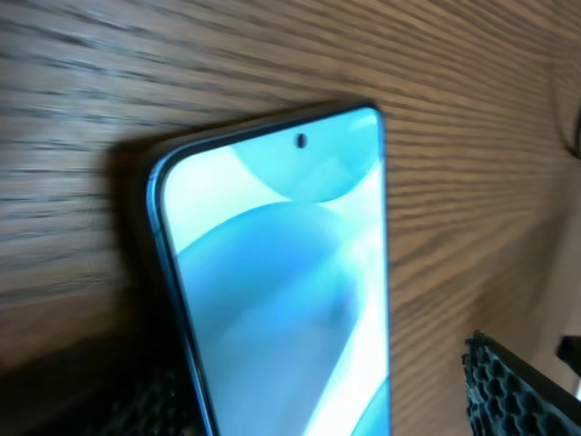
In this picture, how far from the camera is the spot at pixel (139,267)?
8.9 cm
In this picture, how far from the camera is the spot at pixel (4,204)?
7.2 cm
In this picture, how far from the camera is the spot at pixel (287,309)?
9.9 cm
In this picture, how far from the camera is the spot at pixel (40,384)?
8.2 cm
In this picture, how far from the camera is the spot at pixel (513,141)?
19.0 cm
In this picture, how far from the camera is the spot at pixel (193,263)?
8.0 cm
